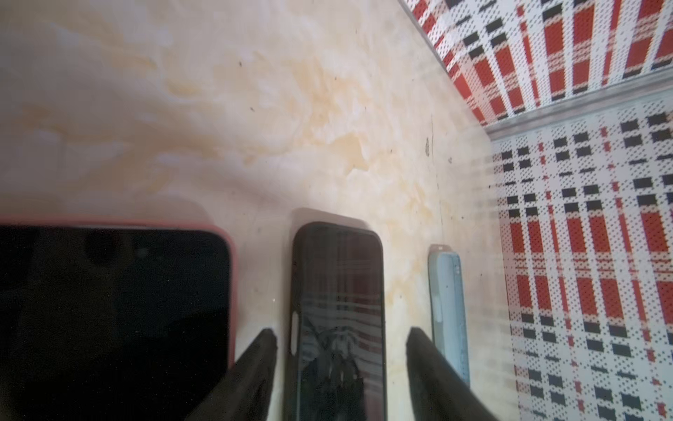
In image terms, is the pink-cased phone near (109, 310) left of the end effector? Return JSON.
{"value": true}

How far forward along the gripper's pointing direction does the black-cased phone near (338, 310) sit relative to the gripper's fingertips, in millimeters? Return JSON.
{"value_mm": 32}

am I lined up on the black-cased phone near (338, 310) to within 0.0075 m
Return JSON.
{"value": false}

